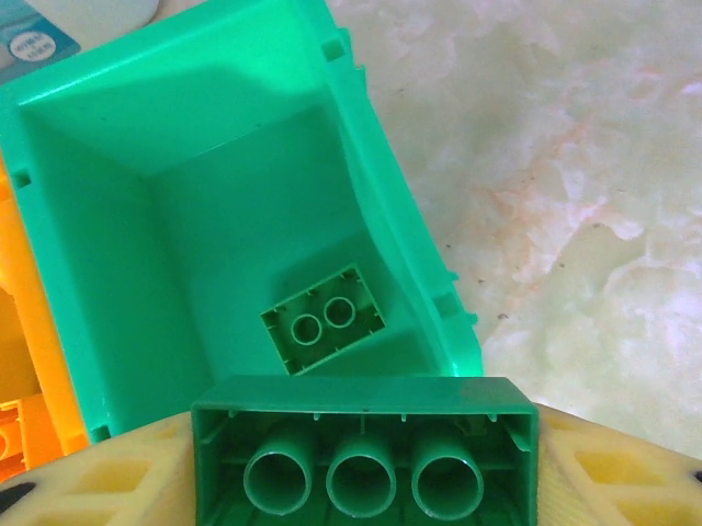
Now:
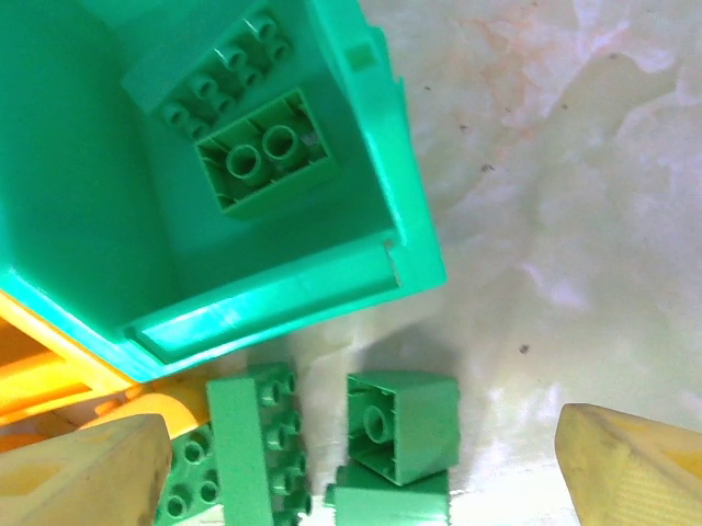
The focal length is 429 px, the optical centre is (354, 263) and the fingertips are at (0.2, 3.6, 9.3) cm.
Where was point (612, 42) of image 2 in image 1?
[595, 213]
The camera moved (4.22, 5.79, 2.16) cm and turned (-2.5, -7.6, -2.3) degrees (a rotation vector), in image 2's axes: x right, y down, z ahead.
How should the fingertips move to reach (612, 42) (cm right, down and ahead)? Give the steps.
In image 1: (595, 213)
Lens distortion: small
Corrected for the turn = (595, 213) rotated by (2.5, 7.6, 2.3) degrees = (681, 200)
Shift in y = 200 − 42 = 158 px
Pixels from centre = 200 − 263 = -63 px
Depth = (focal length × move down − pixels from centre × move ahead) / shift = (429 × 5.79 − (-63) × 2.16) / 158 = (2483.91 − (-136.08)) / 158 = 2619.99 / 158 = 16.6 cm
Right of the camera ≈ 10.2 cm
Down from the camera ≈ -8.7 cm
Offset = (right, down, depth) − fingertips = (10.2, -8.7, 16.6) − (0.2, 3.6, 9.3) = (10.0, -12.3, 7.3) cm
Between the fingers? no
